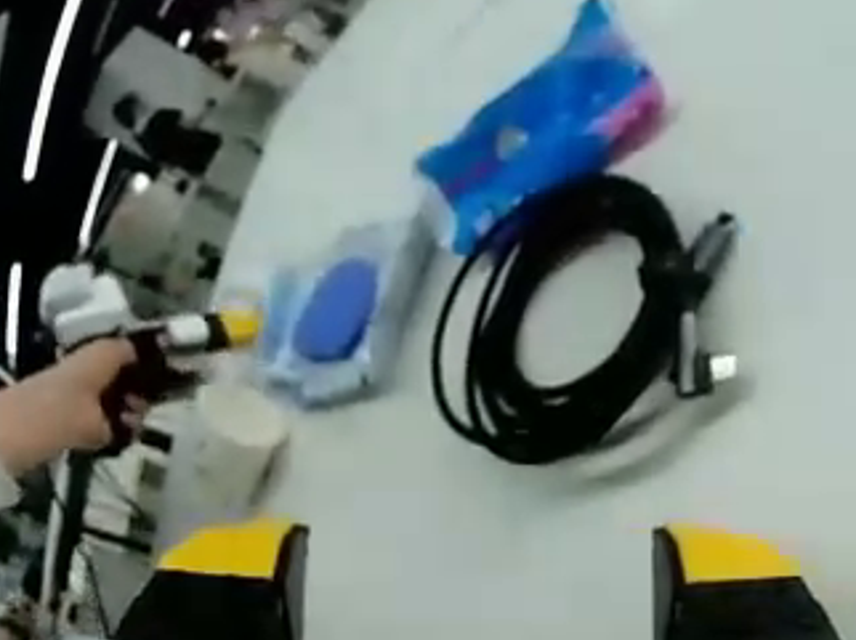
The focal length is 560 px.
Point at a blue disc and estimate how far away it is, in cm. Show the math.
Location: (336, 317)
Opposite edges: (314, 363), (361, 259)
Size in pixels = sqrt((361 - 314)**2 + (363 - 259)**2) = 114 px
True size ~ 7.6 cm
Depth = focal length * true size / size in pixels = 560 * 7.6 / 114 = 37.3 cm
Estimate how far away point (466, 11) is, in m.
0.485
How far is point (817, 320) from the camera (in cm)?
13.1
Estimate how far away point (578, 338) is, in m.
0.202
